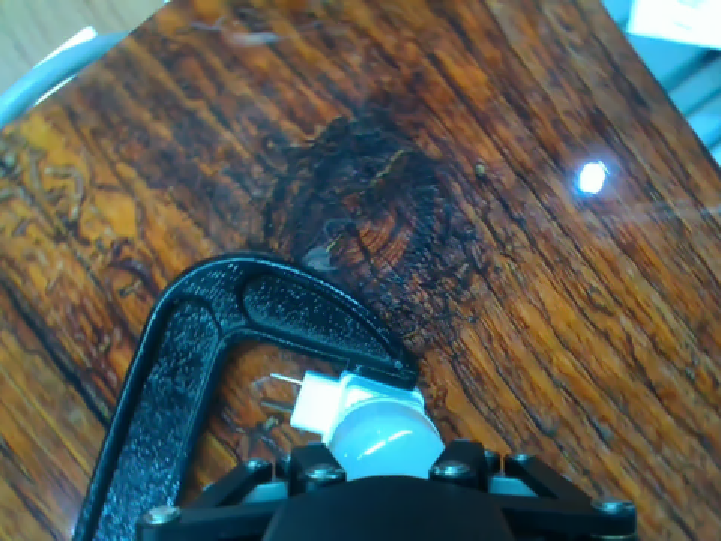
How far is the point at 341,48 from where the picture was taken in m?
0.356

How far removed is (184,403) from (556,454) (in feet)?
0.660

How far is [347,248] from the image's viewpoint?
0.363 m

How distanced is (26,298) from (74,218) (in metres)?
0.047

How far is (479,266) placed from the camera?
36.5 cm

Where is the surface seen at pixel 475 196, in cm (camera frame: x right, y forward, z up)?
(6.2, 36.3, 4.0)

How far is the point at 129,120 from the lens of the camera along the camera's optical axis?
35.6cm

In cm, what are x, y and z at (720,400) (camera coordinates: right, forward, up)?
(20.1, 37.0, -7.3)

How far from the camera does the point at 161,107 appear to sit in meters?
0.356

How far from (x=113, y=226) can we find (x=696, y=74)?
323 mm

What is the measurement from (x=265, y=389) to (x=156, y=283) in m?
0.079

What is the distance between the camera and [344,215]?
362 millimetres

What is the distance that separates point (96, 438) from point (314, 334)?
0.126m

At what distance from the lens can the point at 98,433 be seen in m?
0.364

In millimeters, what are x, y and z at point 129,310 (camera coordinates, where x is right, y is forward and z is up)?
(-119, 360, -21)

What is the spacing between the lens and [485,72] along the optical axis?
0.359 metres

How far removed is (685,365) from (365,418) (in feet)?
0.695

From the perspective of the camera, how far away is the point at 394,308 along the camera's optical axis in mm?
365
